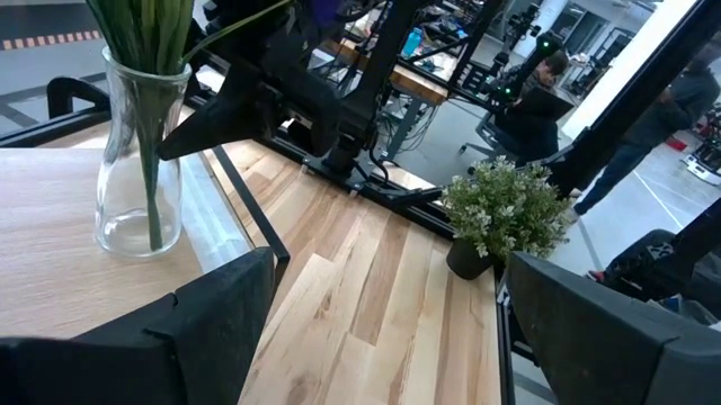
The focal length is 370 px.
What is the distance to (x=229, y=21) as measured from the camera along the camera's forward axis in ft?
0.77

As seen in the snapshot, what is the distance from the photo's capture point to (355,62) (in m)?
1.60

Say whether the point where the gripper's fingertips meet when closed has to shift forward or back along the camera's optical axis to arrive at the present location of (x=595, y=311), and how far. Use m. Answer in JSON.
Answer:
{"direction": "back", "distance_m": 0.032}

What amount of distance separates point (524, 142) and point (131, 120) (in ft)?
10.48

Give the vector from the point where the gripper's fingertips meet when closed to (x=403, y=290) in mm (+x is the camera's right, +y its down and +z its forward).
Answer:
(54, 115, 459)

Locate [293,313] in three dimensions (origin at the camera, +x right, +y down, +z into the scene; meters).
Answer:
(-0.088, 0.137, 0.460)

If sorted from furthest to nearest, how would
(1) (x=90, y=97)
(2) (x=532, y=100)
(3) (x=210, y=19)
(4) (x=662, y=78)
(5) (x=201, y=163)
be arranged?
1. (2) (x=532, y=100)
2. (1) (x=90, y=97)
3. (4) (x=662, y=78)
4. (5) (x=201, y=163)
5. (3) (x=210, y=19)

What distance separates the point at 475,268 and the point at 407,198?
18.4 centimetres

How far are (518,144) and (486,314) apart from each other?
2.76 m

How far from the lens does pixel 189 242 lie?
300mm

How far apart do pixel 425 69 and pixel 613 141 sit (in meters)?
1.32

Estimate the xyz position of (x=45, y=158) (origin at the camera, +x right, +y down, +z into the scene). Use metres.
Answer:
(-0.270, -0.040, 0.307)

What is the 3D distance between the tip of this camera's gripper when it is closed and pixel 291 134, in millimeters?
204

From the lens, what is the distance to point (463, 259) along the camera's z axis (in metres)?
0.64

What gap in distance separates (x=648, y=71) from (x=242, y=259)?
24.52 inches

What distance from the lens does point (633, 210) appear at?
3622 millimetres

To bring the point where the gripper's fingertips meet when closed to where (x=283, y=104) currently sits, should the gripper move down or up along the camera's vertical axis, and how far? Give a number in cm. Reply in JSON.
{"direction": "up", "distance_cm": 8.8}

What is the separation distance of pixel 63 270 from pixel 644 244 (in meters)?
0.86

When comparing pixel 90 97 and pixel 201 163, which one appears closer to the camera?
pixel 201 163

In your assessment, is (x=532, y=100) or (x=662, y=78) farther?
(x=532, y=100)

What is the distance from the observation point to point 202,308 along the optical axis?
0.225 feet

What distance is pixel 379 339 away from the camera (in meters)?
0.48

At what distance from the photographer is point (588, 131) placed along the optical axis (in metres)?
0.57

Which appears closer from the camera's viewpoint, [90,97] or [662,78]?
[662,78]

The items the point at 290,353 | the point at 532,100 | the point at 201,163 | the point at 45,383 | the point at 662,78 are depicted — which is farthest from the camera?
the point at 532,100

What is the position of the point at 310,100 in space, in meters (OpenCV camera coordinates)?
(-0.035, -0.069, 0.242)

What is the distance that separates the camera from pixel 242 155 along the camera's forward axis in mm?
675
